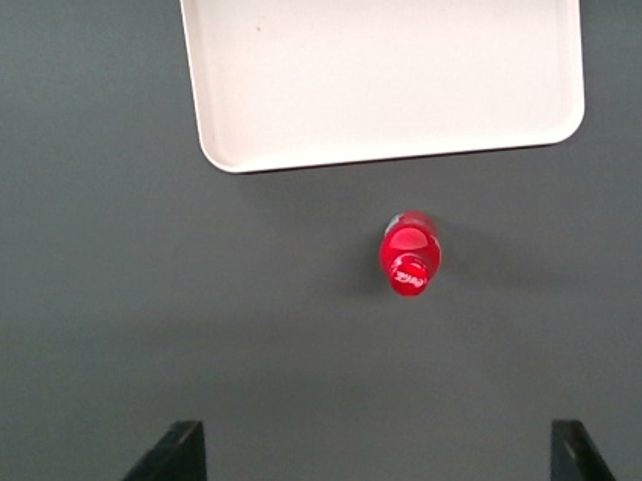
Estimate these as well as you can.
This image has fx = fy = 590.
Is the bottle at (409, 254) within a radius of 10 cm around the gripper fingertips?
Answer: no
